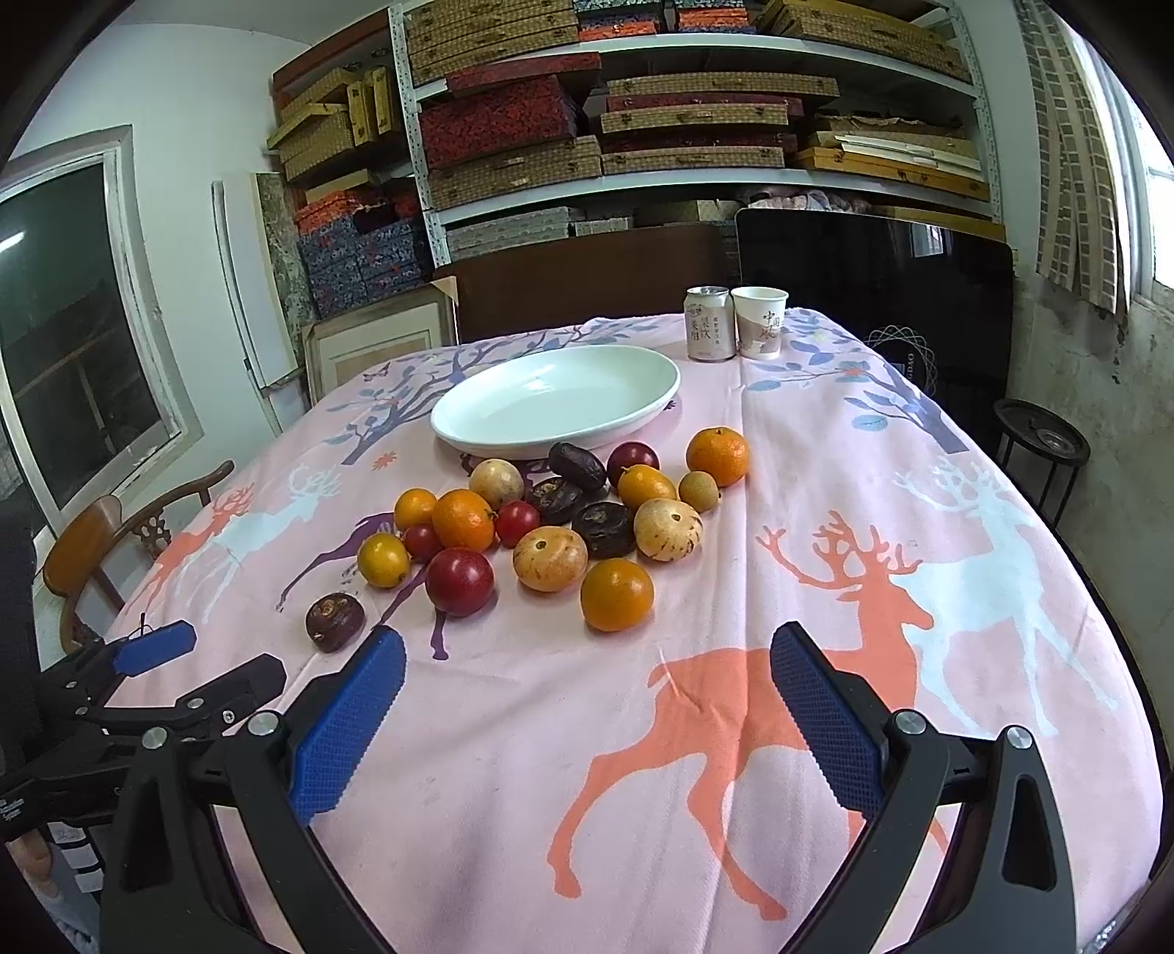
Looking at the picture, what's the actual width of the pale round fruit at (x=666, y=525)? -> 3.9 cm
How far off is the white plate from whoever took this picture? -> 49.0 cm
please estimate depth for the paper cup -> 47.8 cm
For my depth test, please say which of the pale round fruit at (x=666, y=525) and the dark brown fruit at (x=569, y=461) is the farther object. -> the dark brown fruit
